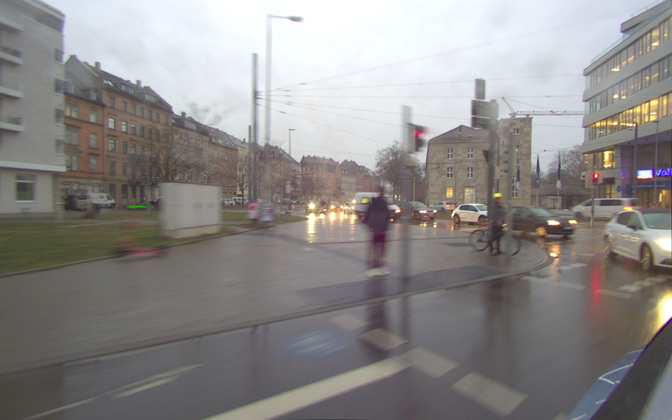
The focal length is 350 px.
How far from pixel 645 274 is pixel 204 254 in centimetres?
1071

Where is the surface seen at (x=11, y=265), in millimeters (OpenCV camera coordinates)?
(-6295, 1127, 6834)

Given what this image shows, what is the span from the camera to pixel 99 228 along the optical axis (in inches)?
611

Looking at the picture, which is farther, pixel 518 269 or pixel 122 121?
pixel 122 121

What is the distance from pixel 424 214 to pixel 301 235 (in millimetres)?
19255

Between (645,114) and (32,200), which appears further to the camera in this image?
(645,114)

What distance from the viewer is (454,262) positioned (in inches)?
349

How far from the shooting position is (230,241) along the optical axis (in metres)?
11.1

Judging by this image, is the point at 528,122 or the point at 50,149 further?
the point at 528,122

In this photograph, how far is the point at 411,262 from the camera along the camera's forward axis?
28.3ft

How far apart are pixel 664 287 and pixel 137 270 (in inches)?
443

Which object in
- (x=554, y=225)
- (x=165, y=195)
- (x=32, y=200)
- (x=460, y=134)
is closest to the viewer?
(x=165, y=195)

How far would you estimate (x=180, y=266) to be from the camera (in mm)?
7275

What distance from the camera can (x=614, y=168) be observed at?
153ft

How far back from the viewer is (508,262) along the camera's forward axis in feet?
30.0

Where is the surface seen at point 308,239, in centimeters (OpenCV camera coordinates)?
(-84, 113, 1237)

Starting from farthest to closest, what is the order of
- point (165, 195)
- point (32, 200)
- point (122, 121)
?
point (122, 121) → point (32, 200) → point (165, 195)

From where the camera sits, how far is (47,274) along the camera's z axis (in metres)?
6.33

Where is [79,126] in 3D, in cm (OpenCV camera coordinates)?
(-3706, -1123, 5117)

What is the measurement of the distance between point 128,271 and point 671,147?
60.0 metres

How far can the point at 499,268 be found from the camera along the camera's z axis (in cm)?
820

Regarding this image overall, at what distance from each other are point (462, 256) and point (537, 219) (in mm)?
9635

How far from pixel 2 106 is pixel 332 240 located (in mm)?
33130
